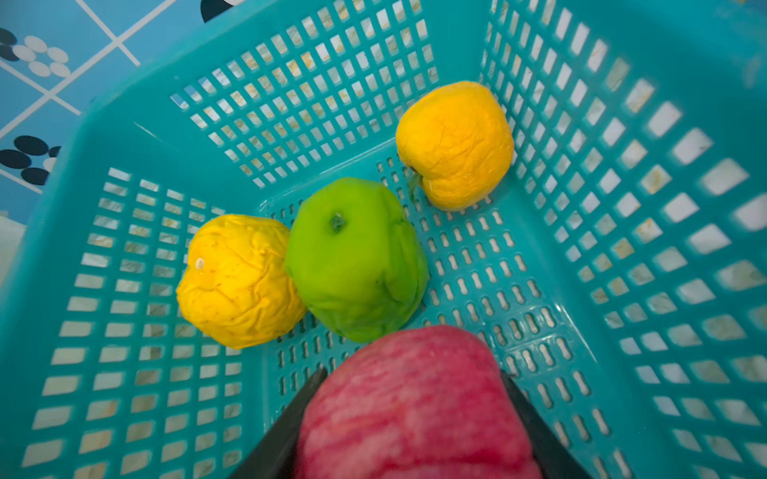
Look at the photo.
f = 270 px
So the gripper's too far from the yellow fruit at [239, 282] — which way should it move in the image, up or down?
up
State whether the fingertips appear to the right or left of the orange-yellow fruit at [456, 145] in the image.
left
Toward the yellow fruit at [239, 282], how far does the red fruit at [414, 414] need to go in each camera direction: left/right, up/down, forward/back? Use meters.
0.081 metres to the left, 0.015 metres up, 0.068 metres forward
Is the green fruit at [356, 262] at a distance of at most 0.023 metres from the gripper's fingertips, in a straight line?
no
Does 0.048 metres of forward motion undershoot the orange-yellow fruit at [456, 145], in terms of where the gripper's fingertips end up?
yes
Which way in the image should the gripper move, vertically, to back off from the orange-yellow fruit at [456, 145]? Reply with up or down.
down
